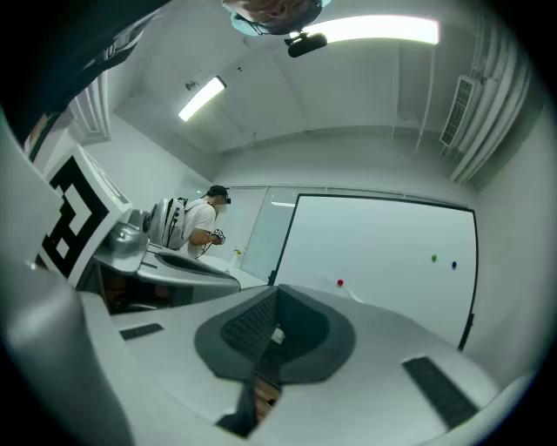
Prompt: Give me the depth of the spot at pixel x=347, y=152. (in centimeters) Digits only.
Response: 182.6

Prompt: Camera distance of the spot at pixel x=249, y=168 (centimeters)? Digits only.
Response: 279.7

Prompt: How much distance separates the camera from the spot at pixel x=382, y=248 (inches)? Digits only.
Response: 22.0

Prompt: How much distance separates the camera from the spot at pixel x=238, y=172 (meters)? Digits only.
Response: 2.929

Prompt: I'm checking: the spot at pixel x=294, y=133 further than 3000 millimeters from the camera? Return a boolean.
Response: false

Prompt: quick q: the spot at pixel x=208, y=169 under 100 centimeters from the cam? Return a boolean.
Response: false

